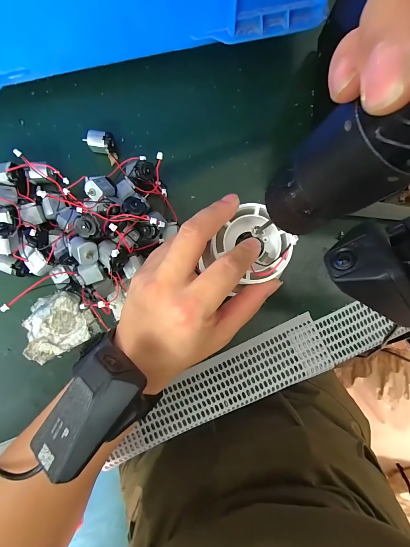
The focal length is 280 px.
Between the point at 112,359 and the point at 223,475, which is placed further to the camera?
the point at 223,475

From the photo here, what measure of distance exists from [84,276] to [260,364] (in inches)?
6.85

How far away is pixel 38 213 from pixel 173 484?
316 mm

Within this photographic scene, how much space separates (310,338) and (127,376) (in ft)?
0.603

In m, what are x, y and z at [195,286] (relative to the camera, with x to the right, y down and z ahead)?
(-0.006, 0.007, 0.157)

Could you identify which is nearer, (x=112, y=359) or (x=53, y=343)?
(x=112, y=359)

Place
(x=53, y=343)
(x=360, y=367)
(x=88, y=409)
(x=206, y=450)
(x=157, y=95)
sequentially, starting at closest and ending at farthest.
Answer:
(x=88, y=409), (x=53, y=343), (x=157, y=95), (x=206, y=450), (x=360, y=367)

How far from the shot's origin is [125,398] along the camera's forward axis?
0.486 ft

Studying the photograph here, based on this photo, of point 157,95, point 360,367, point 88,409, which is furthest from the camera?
point 360,367

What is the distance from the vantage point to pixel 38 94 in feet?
0.897

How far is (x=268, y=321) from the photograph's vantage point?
0.869 ft

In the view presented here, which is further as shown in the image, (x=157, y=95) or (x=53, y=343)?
(x=157, y=95)

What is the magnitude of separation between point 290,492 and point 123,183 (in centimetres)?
33.6

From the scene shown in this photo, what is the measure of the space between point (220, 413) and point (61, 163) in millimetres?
278

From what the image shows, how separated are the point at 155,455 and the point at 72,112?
0.410 m

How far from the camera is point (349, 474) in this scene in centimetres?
29.5

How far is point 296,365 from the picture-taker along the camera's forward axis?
0.856 ft

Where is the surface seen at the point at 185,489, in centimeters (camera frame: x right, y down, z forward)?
(-2.1, 23.1, 30.1)

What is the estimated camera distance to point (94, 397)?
139 millimetres

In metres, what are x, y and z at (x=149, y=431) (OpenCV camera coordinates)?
(-0.049, 0.140, 0.251)

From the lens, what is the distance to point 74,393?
0.144m

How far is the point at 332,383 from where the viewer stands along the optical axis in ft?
1.468

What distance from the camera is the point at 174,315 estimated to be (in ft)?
0.510
